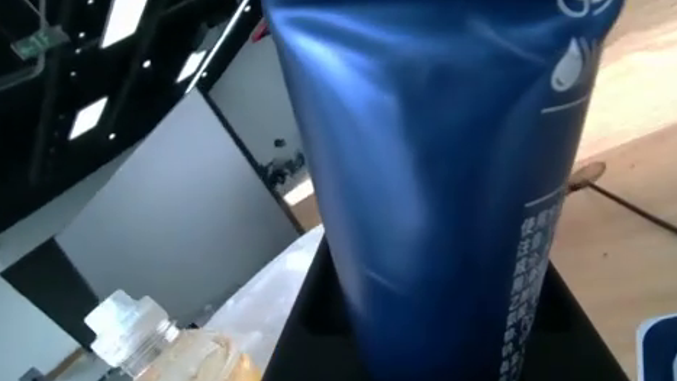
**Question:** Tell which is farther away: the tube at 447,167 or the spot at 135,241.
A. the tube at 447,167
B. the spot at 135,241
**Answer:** B. the spot at 135,241

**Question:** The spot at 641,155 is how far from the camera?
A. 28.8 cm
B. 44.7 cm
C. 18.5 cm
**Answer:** B. 44.7 cm

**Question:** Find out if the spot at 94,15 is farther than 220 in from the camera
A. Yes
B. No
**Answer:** B. No

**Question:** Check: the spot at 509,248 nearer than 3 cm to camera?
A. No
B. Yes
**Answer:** A. No

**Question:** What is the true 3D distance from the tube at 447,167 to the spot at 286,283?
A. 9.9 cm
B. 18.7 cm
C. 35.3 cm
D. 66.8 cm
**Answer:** C. 35.3 cm

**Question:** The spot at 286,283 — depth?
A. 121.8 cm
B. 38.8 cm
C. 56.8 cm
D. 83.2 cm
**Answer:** B. 38.8 cm

